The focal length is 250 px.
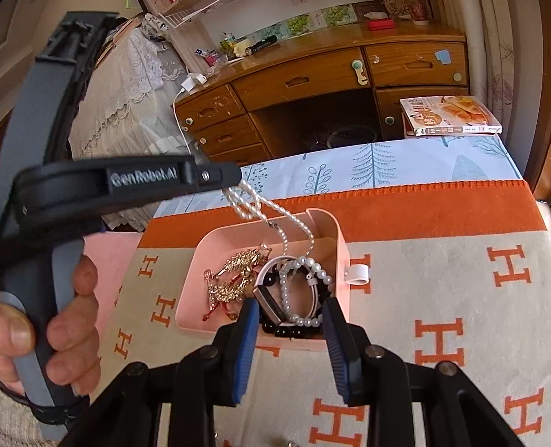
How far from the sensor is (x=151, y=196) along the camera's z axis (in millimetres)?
88

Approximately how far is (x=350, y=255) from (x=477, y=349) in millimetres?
164

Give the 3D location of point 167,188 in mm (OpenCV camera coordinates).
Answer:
(-44, -15, 94)

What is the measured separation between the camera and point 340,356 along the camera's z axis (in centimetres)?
7.1

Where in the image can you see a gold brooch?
(234,274)

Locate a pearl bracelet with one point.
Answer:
[289,285]

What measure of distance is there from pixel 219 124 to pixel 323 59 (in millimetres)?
541

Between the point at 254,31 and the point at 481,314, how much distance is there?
1472 millimetres

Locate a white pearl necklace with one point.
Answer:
(291,217)

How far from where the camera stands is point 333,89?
0.75 m

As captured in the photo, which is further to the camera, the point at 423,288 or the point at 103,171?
the point at 423,288

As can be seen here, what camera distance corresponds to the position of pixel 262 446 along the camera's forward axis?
163 mm

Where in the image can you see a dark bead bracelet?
(285, 330)

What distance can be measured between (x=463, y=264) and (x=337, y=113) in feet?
3.73

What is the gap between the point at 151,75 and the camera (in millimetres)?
968

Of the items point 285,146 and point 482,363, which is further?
point 285,146

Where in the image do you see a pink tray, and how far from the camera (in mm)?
[332,224], 241 mm

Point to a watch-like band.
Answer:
(267, 299)

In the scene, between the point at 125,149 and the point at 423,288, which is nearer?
the point at 423,288

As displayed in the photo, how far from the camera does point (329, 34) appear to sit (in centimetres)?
77.7

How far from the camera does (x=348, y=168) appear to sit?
0.34m

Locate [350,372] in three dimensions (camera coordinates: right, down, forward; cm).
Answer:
(2.2, 4.5, 6.3)

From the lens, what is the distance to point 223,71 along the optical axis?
964 millimetres
